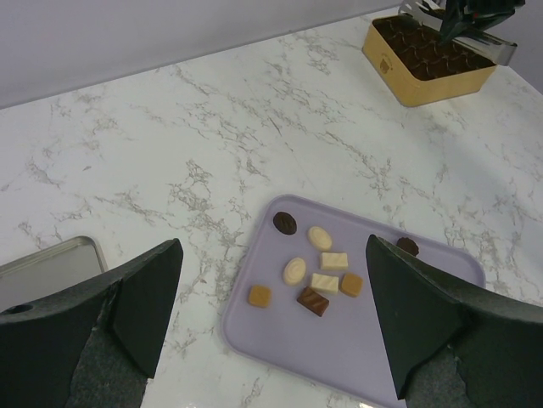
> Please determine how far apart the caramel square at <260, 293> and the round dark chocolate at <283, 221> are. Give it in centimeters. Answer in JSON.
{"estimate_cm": 10.3}
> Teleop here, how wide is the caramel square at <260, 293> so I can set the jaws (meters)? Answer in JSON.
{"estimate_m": 0.026}
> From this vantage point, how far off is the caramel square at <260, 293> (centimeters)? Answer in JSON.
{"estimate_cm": 40.6}
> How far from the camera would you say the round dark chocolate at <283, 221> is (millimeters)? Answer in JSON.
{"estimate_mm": 455}
